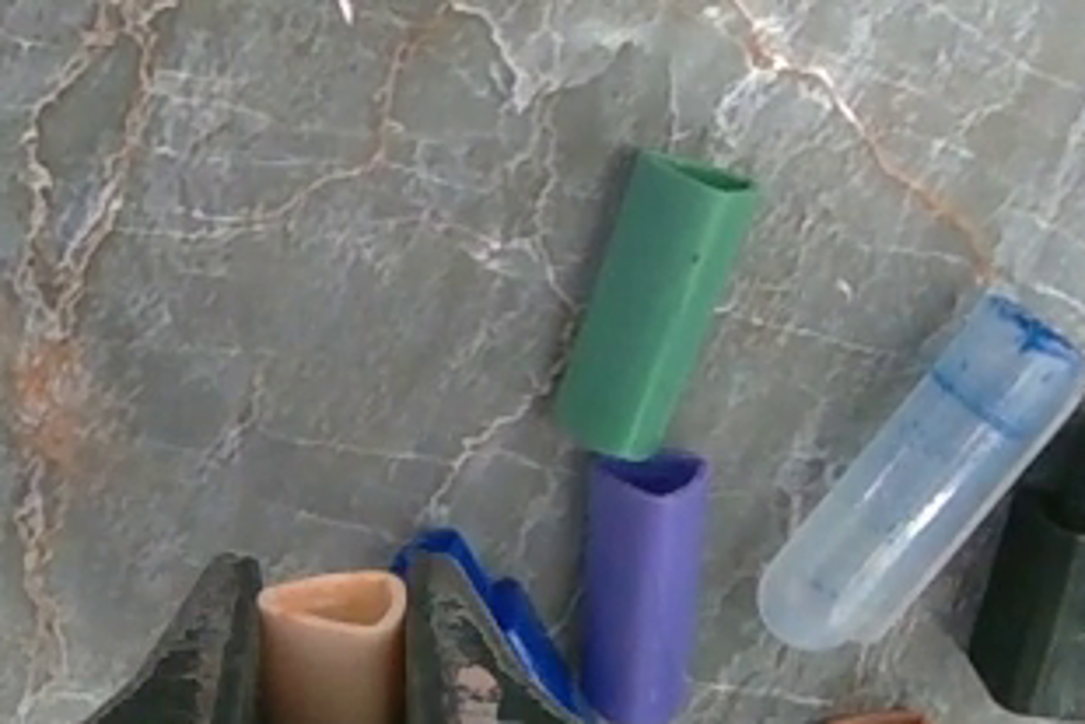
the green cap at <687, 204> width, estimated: 0.012 m.
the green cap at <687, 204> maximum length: 0.032 m.
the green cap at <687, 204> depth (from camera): 0.148 m.
